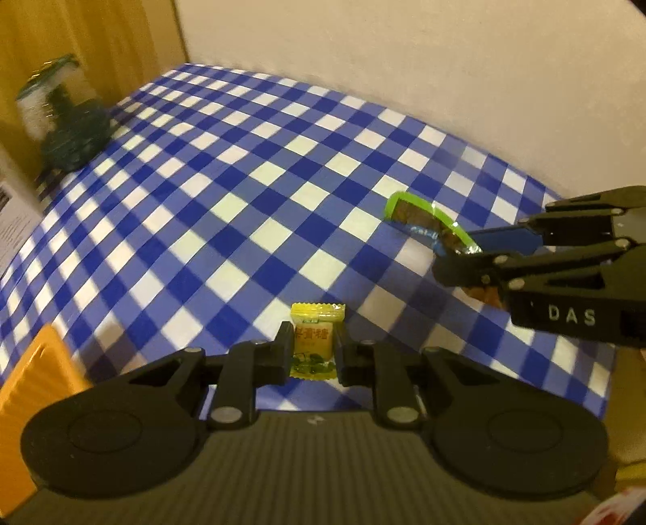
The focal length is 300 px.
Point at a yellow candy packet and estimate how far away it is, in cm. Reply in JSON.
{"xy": [313, 362], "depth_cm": 14.9}
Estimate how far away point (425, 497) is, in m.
0.036
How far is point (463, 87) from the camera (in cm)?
27.2
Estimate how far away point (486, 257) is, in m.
0.137
